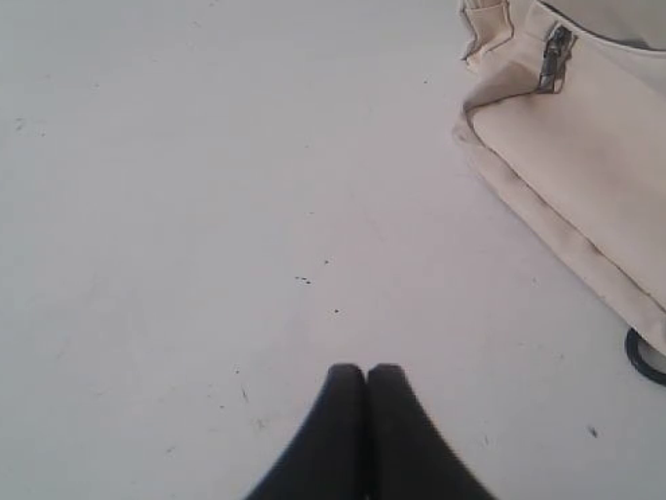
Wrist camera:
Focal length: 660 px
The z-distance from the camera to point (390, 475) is 8.2 cm.
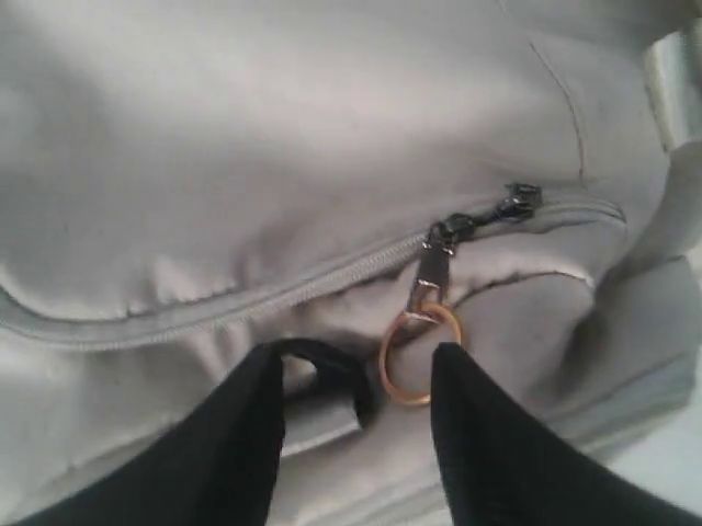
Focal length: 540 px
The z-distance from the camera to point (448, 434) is 10.2 cm.
